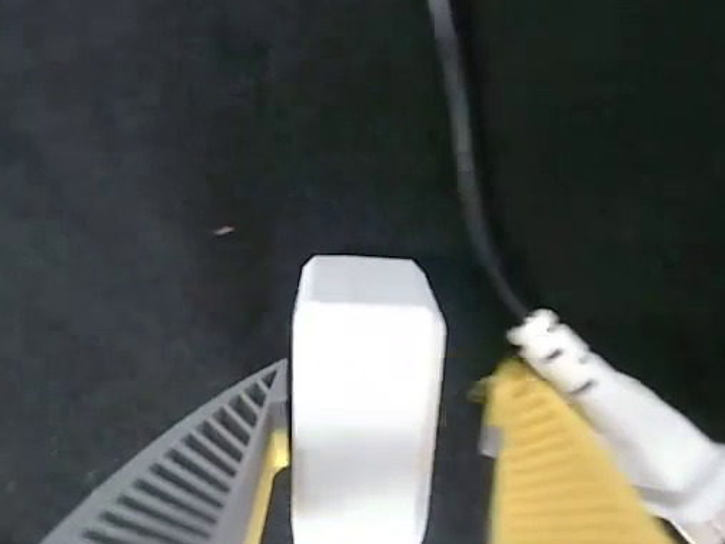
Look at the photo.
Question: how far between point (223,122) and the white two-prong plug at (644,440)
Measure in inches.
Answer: Approximately 3.2 inches.

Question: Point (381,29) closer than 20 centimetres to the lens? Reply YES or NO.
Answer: YES

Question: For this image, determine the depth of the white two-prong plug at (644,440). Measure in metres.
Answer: Somewhere near 0.101 metres.

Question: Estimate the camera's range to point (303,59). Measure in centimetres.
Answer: Estimated at 10.2 centimetres.

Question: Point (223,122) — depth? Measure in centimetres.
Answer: That's 10.5 centimetres.

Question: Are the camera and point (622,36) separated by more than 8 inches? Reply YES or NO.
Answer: NO

